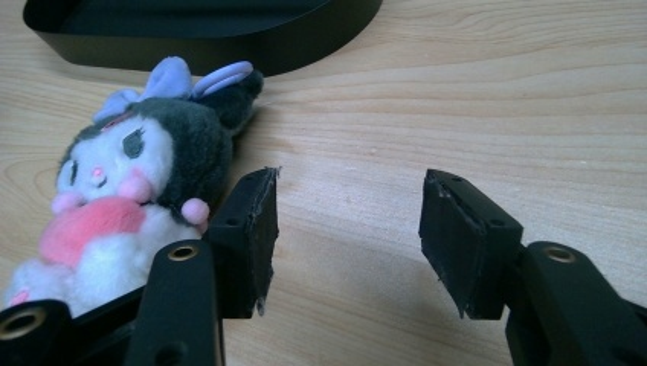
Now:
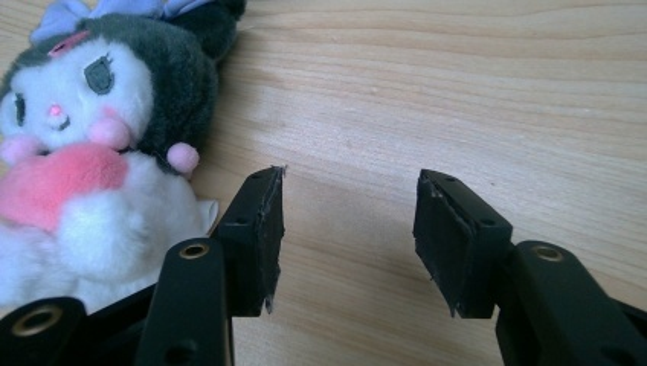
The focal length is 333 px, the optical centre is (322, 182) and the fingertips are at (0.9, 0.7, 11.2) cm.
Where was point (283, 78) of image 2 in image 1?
[292, 144]
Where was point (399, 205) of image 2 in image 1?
[394, 257]
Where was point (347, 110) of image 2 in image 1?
[347, 169]
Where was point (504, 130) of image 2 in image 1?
[498, 183]
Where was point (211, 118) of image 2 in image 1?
[223, 177]
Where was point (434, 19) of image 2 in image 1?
[429, 87]
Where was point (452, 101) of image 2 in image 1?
[446, 158]
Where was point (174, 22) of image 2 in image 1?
[200, 101]
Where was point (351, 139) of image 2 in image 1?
[351, 195]
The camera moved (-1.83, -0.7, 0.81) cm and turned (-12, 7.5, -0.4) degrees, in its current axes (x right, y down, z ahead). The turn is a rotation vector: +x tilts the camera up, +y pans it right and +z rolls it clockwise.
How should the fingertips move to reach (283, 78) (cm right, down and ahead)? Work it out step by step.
In image 1: (292, 144)
Lens distortion: small
Corrected for the turn = (292, 144) rotated by (12, -7.5, 0.4) degrees = (245, 68)
Shift in x = 245 - 283 = -38 px
Pixels from centre = 245 - 322 = -77 px
Depth = (focal length * move right - pixels from centre * move ahead) / shift = (333 * (-1.83) - (-77) * 0.81) / (-38) = (-609.39 - (-62.37)) / (-38) = -547.02 / (-38) = 14.4 cm
Right of the camera = (x - centre x) * depth / focal length = (283 - 322) * 14.4 / 333 = -1.7 cm
Down from the camera = (y - centre y) * depth / focal length = (78 - 182) * 14.4 / 333 = -4.5 cm
From the fingertips = (right, down, depth) - fingertips = (-1.7, -4.5, 14.4) - (0.9, 0.7, 11.2) = (-2.6, -5.2, 3.2) cm
Would the fingertips close on that exact spot? no
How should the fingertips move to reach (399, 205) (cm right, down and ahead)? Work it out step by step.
In image 1: (394, 257)
Lens distortion: small
Corrected for the turn = (394, 257) rotated by (12, -7.5, 0.4) degrees = (348, 186)
Shift in x = 348 - 399 = -51 px
Pixels from centre = 348 - 322 = 26 px
Depth = (focal length * move right - pixels from centre * move ahead) / shift = (333 * (-1.83) - 26 * 0.81) / (-51) = (-609.39 - 21.06) / (-51) = -630.45 / (-51) = 12.4 cm
Right of the camera = (x - centre x) * depth / focal length = (399 - 322) * 12.4 / 333 = 2.9 cm
Down from the camera = (y - centre y) * depth / focal length = (205 - 182) * 12.4 / 333 = 0.9 cm
From the fingertips = (right, down, depth) - fingertips = (2.9, 0.9, 12.4) - (0.9, 0.7, 11.2) = (2.0, 0.2, 1.2) cm
Would the fingertips close on that exact spot? maybe
